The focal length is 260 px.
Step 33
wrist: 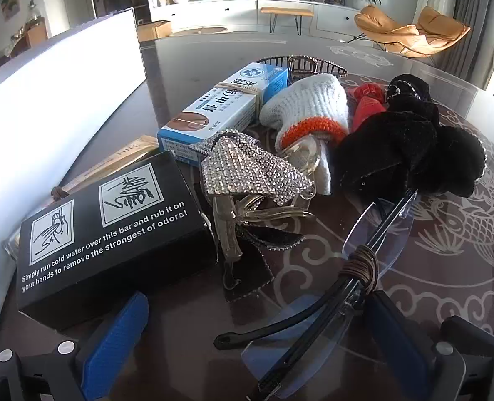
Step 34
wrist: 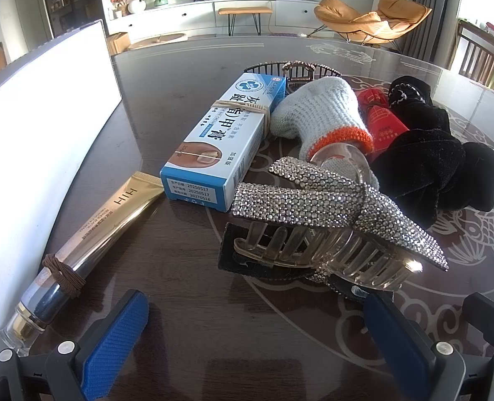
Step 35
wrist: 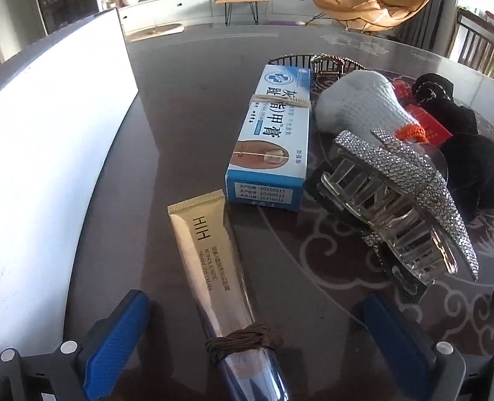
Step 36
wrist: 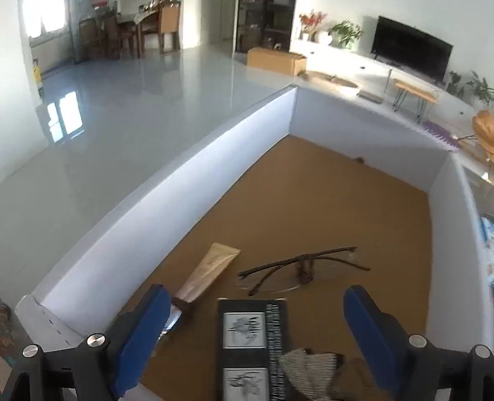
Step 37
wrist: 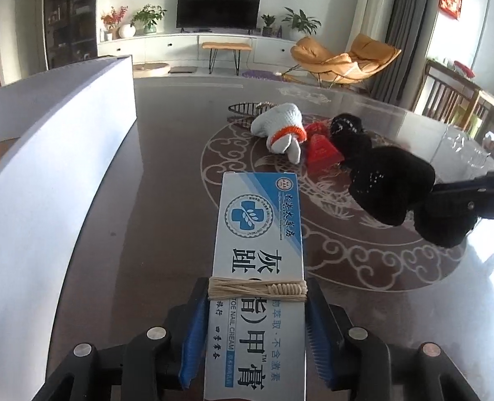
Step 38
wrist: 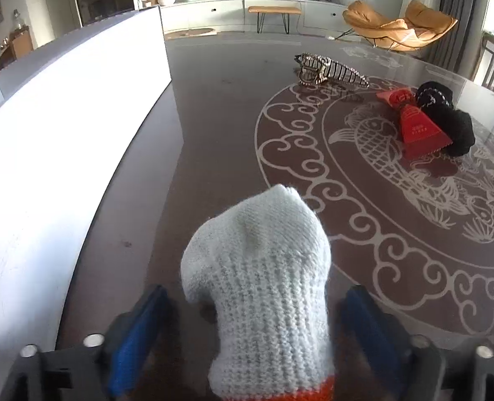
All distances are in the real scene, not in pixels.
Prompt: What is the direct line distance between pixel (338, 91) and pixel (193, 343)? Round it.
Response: That's roughly 27 cm.

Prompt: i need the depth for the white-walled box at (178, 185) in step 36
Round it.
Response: The depth is 24 cm.

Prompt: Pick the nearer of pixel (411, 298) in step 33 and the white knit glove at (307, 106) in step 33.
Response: Pixel (411, 298) in step 33.

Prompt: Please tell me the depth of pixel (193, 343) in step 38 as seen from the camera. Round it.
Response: It's about 10 cm away.

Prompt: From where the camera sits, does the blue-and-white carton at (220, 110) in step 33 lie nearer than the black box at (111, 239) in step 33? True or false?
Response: False

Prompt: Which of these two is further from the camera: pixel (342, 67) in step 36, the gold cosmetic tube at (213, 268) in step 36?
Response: That's pixel (342, 67) in step 36.

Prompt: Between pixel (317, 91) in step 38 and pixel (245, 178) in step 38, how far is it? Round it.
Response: It comes to 15 cm.

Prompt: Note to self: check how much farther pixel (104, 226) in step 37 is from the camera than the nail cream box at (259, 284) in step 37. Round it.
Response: 9 cm farther.

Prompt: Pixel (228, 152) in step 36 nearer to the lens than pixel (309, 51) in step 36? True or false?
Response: True

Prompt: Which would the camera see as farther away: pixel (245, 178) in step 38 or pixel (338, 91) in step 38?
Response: It's pixel (338, 91) in step 38.

